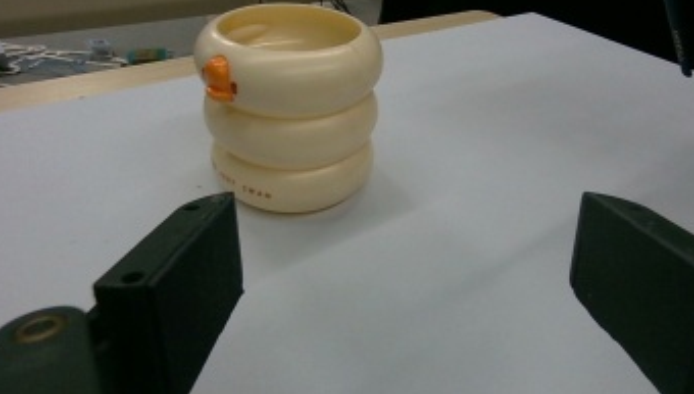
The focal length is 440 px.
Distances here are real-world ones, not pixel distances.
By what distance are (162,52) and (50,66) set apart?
0.47m

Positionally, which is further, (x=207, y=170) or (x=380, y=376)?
(x=207, y=170)

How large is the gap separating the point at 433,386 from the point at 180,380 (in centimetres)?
14.4

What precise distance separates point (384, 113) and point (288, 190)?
0.514ft

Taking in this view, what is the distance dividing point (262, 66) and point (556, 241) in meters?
0.20

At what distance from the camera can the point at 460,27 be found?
0.58 metres

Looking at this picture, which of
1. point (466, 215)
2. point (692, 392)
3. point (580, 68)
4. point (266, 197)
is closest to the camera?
point (692, 392)

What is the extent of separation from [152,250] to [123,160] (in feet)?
0.86

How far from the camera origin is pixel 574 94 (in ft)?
1.41

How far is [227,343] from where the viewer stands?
203 mm

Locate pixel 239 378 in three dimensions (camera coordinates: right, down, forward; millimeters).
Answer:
(-45, 76, 191)

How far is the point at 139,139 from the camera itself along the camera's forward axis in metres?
0.33

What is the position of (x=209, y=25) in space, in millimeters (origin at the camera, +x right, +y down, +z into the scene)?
(-74, -93, 241)

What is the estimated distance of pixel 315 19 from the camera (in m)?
0.28

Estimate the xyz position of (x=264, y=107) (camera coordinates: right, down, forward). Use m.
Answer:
(-0.040, -0.045, 0.221)

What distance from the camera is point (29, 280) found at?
225mm

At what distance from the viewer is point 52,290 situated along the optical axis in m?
0.22

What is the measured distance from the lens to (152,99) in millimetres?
378

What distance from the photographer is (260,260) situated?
243 millimetres

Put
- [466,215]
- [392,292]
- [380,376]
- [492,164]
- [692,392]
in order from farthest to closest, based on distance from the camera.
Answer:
[492,164] → [466,215] → [392,292] → [380,376] → [692,392]

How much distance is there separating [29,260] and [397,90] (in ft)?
1.00

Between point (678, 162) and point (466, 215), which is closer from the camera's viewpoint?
point (466, 215)

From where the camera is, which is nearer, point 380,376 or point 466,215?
point 380,376
